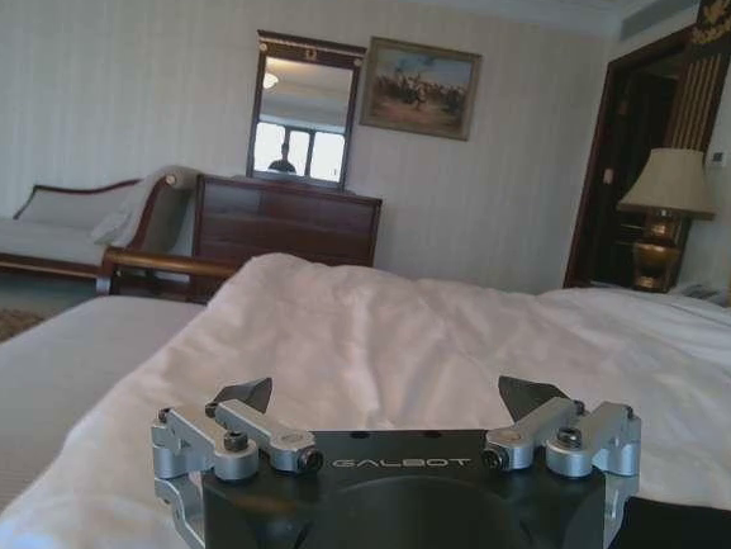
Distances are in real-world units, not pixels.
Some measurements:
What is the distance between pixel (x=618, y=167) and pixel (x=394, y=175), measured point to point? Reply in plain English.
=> 163 cm
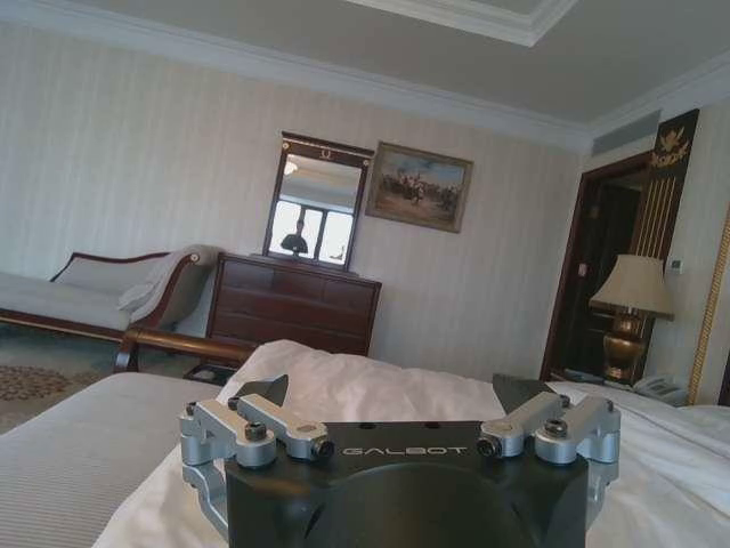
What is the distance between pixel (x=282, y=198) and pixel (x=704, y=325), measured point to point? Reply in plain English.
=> 287 cm
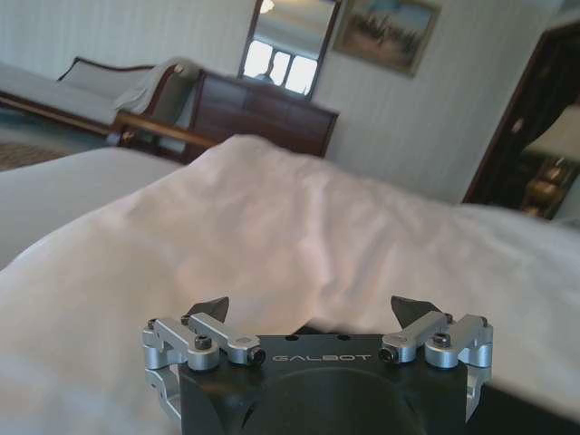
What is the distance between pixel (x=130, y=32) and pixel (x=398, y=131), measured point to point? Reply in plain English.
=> 260 cm
